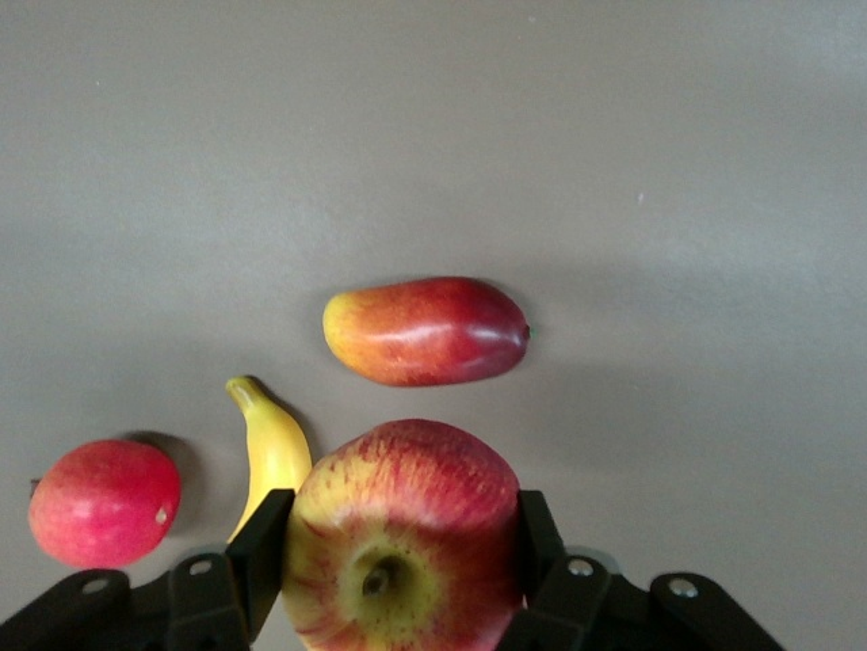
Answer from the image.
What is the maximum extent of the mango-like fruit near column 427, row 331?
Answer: 4.7 inches
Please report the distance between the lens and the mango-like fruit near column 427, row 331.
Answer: 11.5 inches
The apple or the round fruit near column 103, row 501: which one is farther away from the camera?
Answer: The round fruit
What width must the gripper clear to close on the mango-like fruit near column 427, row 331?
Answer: 2.4 inches
